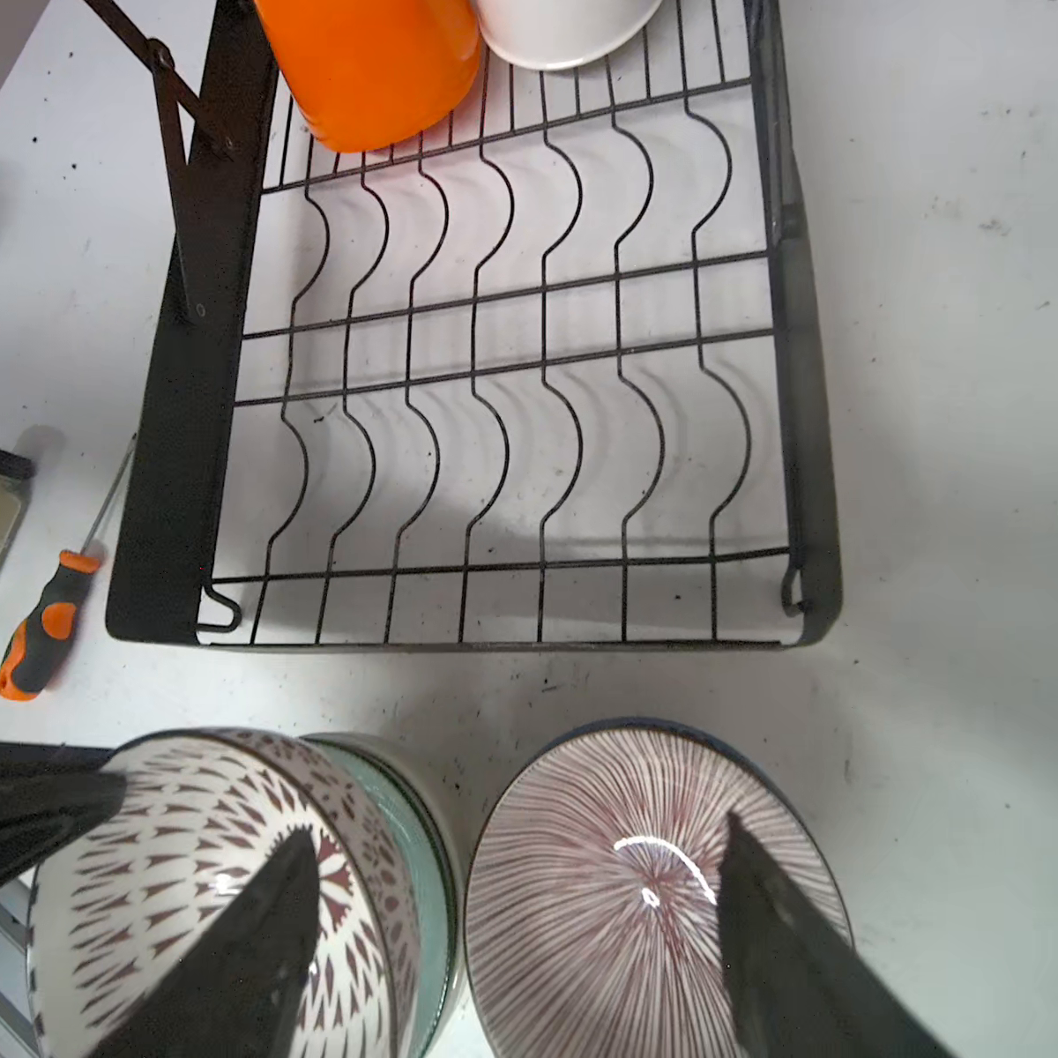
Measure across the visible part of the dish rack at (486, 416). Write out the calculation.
Actual size ≈ 28.2 cm
Opposite edges: (471, 91), (474, 648)
Size in pixels = √((474 - 471)² + (648 - 91)²) = 557 px
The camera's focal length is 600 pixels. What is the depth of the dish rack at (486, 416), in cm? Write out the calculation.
Depth = focal length × actual size / size in pixels = 600 × 28.2 / 557 = 30.4 cm
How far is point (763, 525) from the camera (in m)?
0.256
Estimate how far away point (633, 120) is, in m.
0.302
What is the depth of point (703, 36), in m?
0.297
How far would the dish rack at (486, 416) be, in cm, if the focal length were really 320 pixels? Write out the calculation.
Depth = focal length × actual size / size in pixels = 320 × 28.2 / 557 = 16.2 cm
